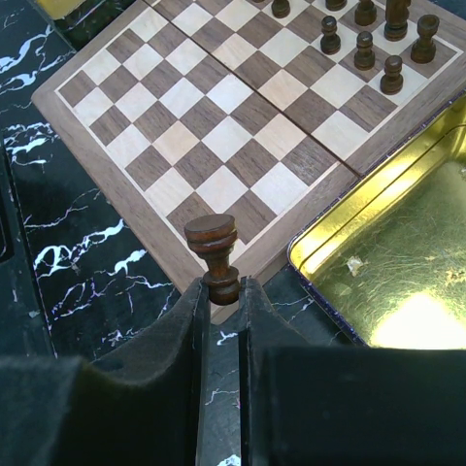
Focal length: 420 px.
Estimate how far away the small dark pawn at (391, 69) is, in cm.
29.8
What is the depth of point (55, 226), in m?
0.371
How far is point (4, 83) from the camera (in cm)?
45.3
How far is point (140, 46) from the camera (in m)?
0.382
